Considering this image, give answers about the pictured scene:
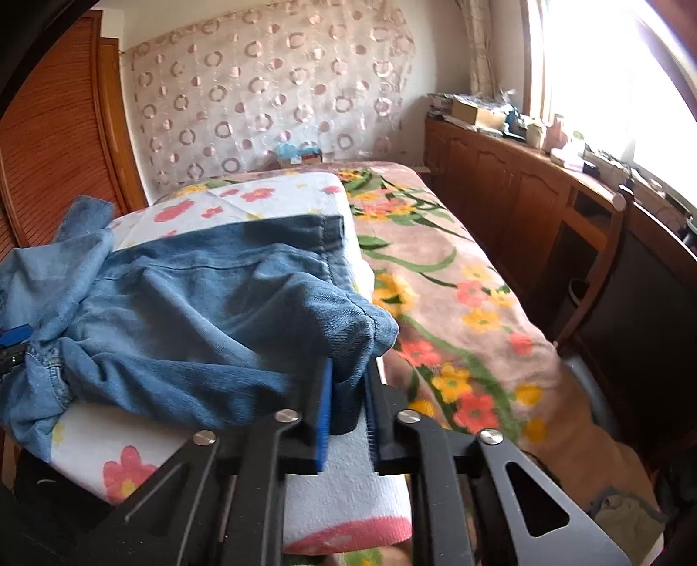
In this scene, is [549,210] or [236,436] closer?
[236,436]

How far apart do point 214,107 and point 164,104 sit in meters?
0.453

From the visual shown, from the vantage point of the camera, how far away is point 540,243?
0.930m

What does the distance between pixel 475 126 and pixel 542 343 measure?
1.423m

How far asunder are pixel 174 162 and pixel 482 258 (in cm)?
227.2

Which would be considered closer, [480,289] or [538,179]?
[480,289]

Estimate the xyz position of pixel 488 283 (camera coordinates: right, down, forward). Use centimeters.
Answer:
(31.1, -3.4, 53.0)

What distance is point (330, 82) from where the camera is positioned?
57.65 inches

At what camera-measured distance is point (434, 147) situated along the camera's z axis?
5.637ft

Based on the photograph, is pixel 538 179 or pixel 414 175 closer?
pixel 538 179

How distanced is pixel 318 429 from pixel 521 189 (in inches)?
52.45

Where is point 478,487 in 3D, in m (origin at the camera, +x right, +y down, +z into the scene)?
(0.036, 0.052, 0.053)

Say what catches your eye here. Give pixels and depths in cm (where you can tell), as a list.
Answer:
- bed [458, 278]: 54.5 cm
- pants [183, 314]
- quilt [130, 448]

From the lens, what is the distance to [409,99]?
1.603m

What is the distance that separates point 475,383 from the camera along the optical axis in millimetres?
352

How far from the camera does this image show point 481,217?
136.9 centimetres

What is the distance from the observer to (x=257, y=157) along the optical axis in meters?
1.782

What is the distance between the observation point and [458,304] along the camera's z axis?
485 millimetres
